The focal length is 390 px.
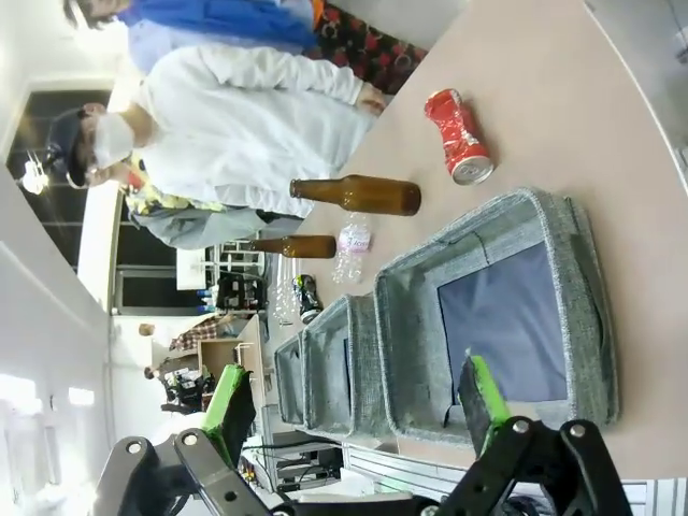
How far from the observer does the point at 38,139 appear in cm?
315.7

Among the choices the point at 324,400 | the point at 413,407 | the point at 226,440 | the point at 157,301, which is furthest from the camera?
the point at 157,301

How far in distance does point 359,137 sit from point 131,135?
2.053 ft

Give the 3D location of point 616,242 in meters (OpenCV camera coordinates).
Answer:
(0.237, -0.019, 0.282)

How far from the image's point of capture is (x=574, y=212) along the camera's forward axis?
313mm

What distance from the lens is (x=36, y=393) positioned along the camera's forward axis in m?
2.356

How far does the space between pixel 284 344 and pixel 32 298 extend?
117.45 inches

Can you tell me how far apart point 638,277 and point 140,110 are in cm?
108.6

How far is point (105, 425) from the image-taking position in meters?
4.269

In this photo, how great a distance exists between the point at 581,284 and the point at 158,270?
661.5 cm

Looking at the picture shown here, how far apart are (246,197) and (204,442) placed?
111.2 centimetres

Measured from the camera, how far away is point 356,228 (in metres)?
0.701

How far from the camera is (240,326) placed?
4842 mm

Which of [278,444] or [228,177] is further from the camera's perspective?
[278,444]

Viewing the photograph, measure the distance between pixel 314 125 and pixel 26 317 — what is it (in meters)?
3.016

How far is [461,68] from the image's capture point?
0.473m

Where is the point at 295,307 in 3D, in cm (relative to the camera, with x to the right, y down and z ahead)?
(-14.5, 12.6, 112.5)

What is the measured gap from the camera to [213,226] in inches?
60.57

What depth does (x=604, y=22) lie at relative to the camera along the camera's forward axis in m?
0.266

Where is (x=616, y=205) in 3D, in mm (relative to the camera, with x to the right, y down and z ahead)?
(239, -52, 281)

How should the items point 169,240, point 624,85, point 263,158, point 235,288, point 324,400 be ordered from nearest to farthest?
point 624,85
point 324,400
point 263,158
point 169,240
point 235,288

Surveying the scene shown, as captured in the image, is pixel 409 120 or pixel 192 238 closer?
pixel 409 120

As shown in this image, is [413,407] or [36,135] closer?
[413,407]
